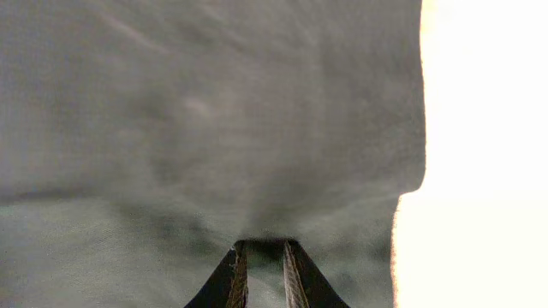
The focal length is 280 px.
### The spot at pixel (142, 111) — depth, in millimetres?
about 85 mm

### How far away from the viewer does the spot at pixel (524, 276) sit, in millimetres?
about 94 mm

### How far off is the spot at pixel (206, 171) from whoever took this picture, in millimetres?
about 88 mm

